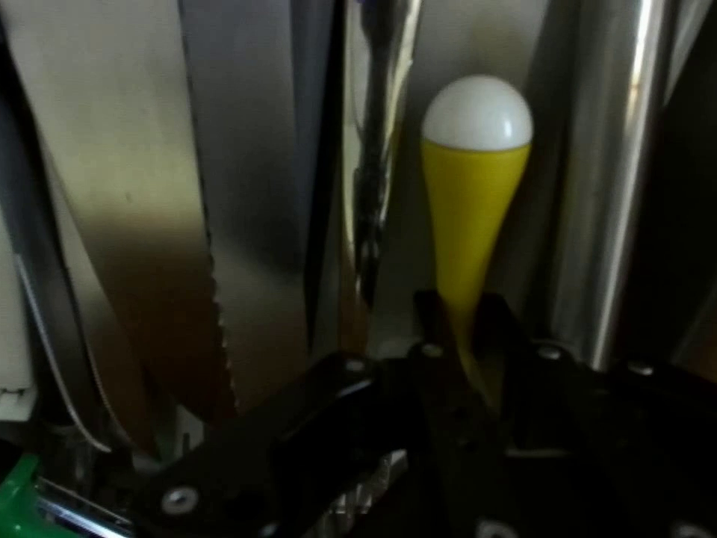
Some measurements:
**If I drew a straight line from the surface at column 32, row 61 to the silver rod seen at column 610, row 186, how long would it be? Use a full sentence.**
The distance of the surface at column 32, row 61 from the silver rod seen at column 610, row 186 is about 13.0 cm.

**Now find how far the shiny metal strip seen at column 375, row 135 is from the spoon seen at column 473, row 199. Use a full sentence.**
A straight line from the spoon seen at column 473, row 199 to the shiny metal strip seen at column 375, row 135 would be 3.1 cm long.

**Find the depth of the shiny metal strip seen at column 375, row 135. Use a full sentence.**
The estimated depth of the shiny metal strip seen at column 375, row 135 from the camera is 14.3 cm.

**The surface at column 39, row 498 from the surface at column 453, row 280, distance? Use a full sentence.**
The Euclidean distance from the surface at column 39, row 498 to the surface at column 453, row 280 measures 14.3 cm.

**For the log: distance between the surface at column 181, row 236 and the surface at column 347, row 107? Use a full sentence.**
The surface at column 181, row 236 and the surface at column 347, row 107 are 5.4 cm apart.

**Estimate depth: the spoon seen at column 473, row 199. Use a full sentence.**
The spoon seen at column 473, row 199 sits 13.4 cm from the camera.

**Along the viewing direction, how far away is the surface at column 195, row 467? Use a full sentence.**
The surface at column 195, row 467 is at a depth of 8.9 cm.

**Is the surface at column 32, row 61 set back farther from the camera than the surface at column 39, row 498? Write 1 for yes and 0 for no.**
0

